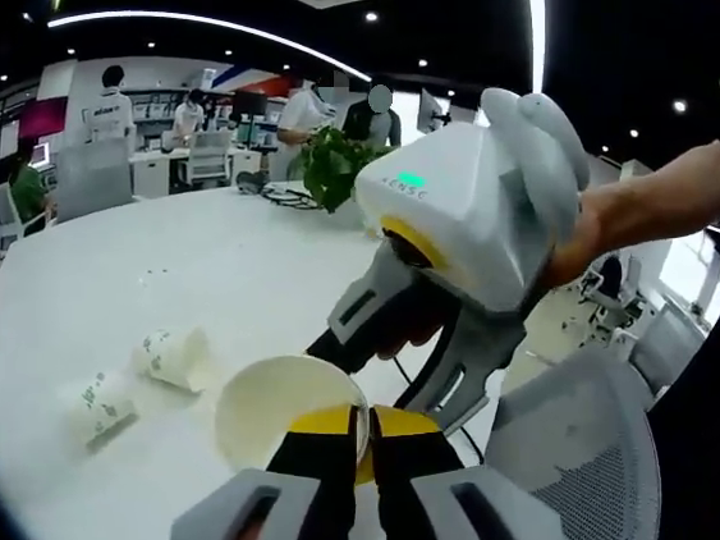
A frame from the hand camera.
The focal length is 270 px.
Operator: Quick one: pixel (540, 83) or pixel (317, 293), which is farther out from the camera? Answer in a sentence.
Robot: Pixel (540, 83) is more distant.
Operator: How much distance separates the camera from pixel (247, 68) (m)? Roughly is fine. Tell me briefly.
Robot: About 4.2 metres from the camera.
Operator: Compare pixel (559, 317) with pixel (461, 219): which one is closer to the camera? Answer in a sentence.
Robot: That's pixel (461, 219).
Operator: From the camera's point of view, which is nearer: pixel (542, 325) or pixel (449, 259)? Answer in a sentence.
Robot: It's pixel (449, 259).
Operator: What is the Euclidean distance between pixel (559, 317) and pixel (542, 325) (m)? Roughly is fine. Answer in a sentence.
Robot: I'd say 0.5 metres.
